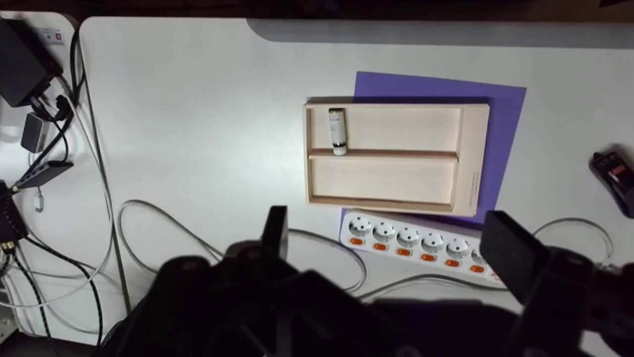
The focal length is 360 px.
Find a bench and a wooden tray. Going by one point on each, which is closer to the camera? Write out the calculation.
Bench: pixel (197, 124), depth: about 66.2 cm
Wooden tray: pixel (473, 159), depth: about 58.6 cm
Comparison: 58.6 < 66.2
Answer: wooden tray
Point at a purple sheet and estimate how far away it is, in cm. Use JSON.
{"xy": [502, 128], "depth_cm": 57.6}
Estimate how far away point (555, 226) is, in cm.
61.4
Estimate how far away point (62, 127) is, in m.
0.707
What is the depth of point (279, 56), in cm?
59.7
